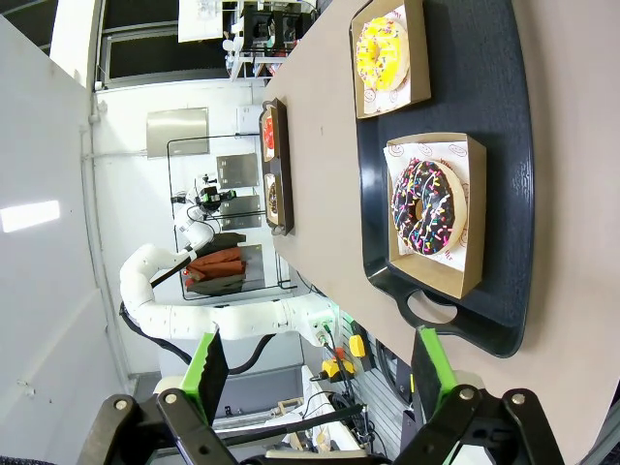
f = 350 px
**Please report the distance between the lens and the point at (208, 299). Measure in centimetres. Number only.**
429.5

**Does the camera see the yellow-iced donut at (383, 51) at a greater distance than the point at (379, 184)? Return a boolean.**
false

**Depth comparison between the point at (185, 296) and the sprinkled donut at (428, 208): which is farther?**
point at (185, 296)

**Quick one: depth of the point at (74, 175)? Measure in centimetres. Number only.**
303.6

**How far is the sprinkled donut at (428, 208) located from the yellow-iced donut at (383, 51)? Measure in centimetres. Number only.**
19.2

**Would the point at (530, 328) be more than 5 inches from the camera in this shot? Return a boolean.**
true

